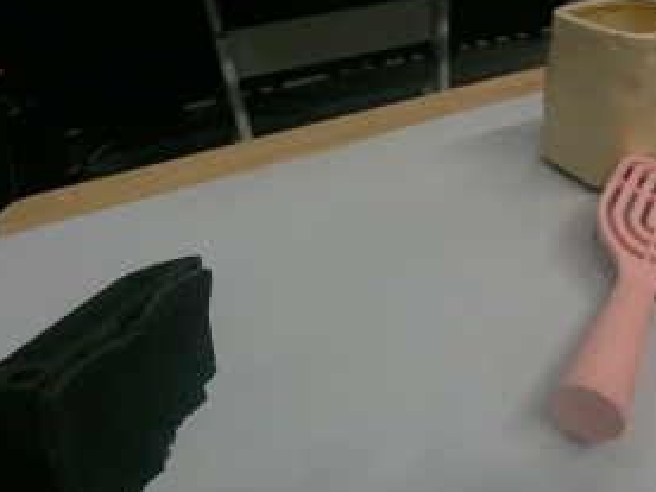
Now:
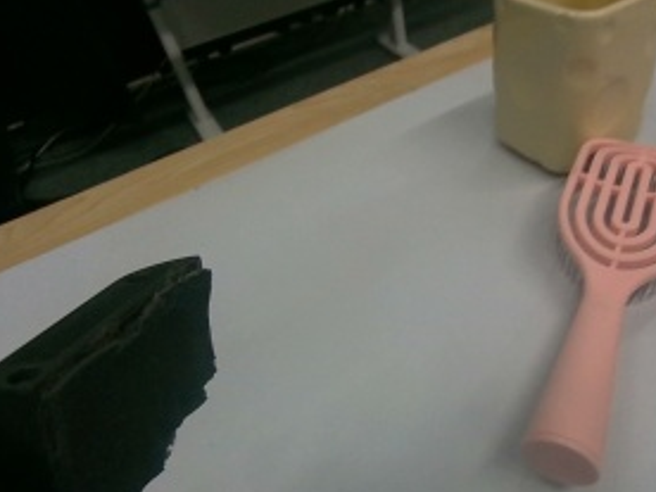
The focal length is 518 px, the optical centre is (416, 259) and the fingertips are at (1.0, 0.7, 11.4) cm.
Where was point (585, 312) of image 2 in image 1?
[618, 294]
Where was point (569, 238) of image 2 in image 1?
[606, 232]
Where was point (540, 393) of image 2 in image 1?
[571, 360]
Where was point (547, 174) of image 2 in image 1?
[586, 188]
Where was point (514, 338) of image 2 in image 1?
[546, 319]
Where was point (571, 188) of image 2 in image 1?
[610, 192]
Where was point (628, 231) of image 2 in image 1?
out of view
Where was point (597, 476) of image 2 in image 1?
[624, 427]
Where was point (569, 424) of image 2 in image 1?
[602, 375]
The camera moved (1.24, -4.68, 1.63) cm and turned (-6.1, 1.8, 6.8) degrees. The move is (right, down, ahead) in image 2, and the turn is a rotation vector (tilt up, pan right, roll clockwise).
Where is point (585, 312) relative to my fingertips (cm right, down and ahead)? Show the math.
Match in image 1: (618, 294)
Lens distortion: small
Corrected for the turn = (618, 294) rotated by (6.1, -1.8, -6.8) degrees = (599, 216)
Shift in y = 216 - 312 = -96 px
Pixels from centre = 216 - 259 = -43 px
Depth = (focal length * move down - pixels from centre * move ahead) / shift = (518 * (-4.68) - (-43) * 1.63) / (-96) = (-2424.24 - (-70.09)) / (-96) = -2354.15 / (-96) = 24.5 cm
Right of the camera = (x - centre x) * depth / focal length = (585 - 416) * 24.5 / 518 = 8.0 cm
Down from the camera = (y - centre y) * depth / focal length = (312 - 259) * 24.5 / 518 = 2.5 cm
From the fingertips = (right, down, depth) - fingertips = (8.0, 2.5, 24.5) - (1.0, 0.7, 11.4) = (7.0, 1.8, 13.1) cm
Is that point where the fingertips would close? no
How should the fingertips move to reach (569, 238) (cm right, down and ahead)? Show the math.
Match in image 1: (606, 232)
Lens distortion: small
Corrected for the turn = (606, 232) rotated by (6.1, -1.8, -6.8) degrees = (582, 155)
Shift in y = 155 - 238 = -83 px
Pixels from centre = 155 - 259 = -104 px
Depth = (focal length * move down - pixels from centre * move ahead) / shift = (518 * (-4.68) - (-104) * 1.63) / (-83) = (-2424.24 - (-169.52)) / (-83) = -2254.72 / (-83) = 27.2 cm
Right of the camera = (x - centre x) * depth / focal length = (569 - 416) * 27.2 / 518 = 8.0 cm
Down from the camera = (y - centre y) * depth / focal length = (238 - 259) * 27.2 / 518 = -1.1 cm
From the fingertips = (right, down, depth) - fingertips = (8.0, -1.1, 27.2) - (1.0, 0.7, 11.4) = (7.0, -1.8, 15.8) cm
Is that point where the fingertips would close? no
